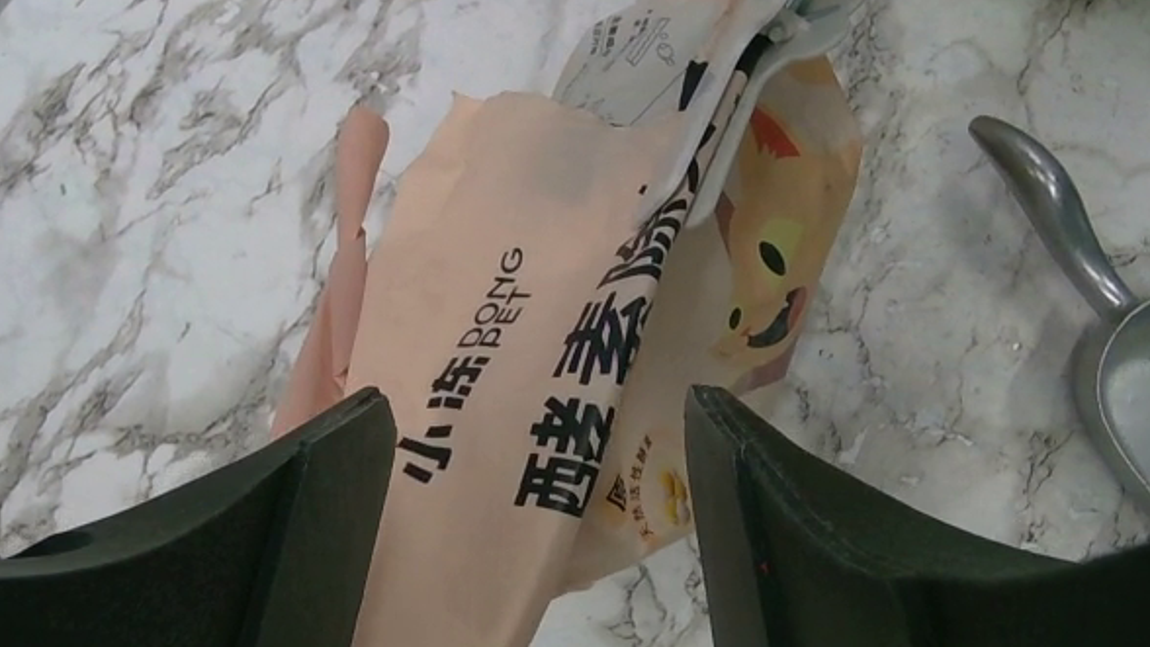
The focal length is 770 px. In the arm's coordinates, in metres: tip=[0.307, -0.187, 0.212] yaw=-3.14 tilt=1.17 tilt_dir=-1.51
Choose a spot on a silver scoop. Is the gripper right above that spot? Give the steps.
Silver scoop: pixel (1135, 358)
Spot straight below the gripper: (543, 410)
Offset right in the image ≈ 0.216 m
Offset up in the image ≈ 0.045 m
Image right, in the arm's axes = (cos(yaw), sin(yaw)) = (cos(-3.14), sin(-3.14)) = (-1.000, -0.002)
Image up, in the arm's axes = (-sin(yaw), cos(yaw)) = (0.002, -1.000)
Move = offset right * image right + offset up * image up = 0.216 * (-1.000, -0.002) + 0.045 * (0.002, -1.000) = (-0.216, -0.045) m
Goal = tip + move = (0.307, -0.187) + (-0.216, -0.045) = (0.091, -0.232) m
Length of the move = sqrt((-0.216)^2 + (-0.045)^2) = 0.221 m
Lined up (within 0.02 m)? 0.221 >= 0.02, so no
